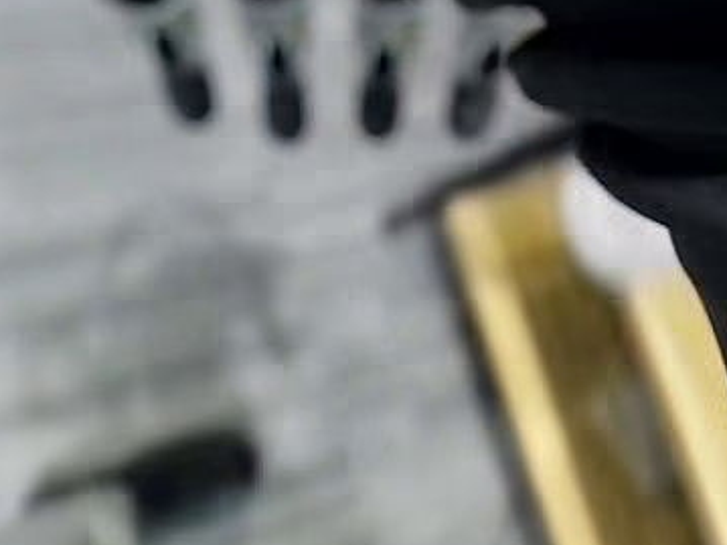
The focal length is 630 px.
[request] For this image, determine the depth of the spot at (592,92). [mm] A rough figure will do. Return JSON.
[reply] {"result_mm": 81}
[request] I'd like to know which is nearer the camera: the spot at (677,173) or the spot at (39,284). Return JSON.
[reply] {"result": "spot at (677,173)"}
[request] which one is more distant the spot at (462,426) or the spot at (703,122)
Return JSON.
[reply] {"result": "spot at (462,426)"}
[request] From the camera, how far is the spot at (241,120)? [mm] A rough figure will do. Return JSON.
[reply] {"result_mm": 659}
[request] Tell me if the spot at (513,430) is nearer to the camera than 400 millimetres. Return JSON.
[reply] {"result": false}
[request] What is the Euclidean distance between the spot at (513,430) and the spot at (703,122)? [mm] A rough figure will do. Return JSON.
[reply] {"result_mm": 677}
